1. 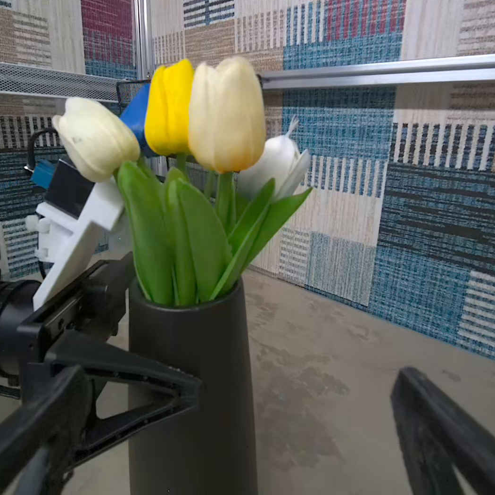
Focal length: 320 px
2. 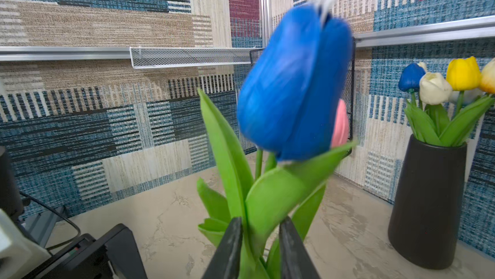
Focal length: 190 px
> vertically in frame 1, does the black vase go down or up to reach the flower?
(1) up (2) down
(1) up
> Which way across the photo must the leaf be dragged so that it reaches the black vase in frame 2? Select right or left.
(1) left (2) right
(2) right
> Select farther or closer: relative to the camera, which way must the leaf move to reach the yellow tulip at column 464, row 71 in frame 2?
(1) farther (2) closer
(1) farther
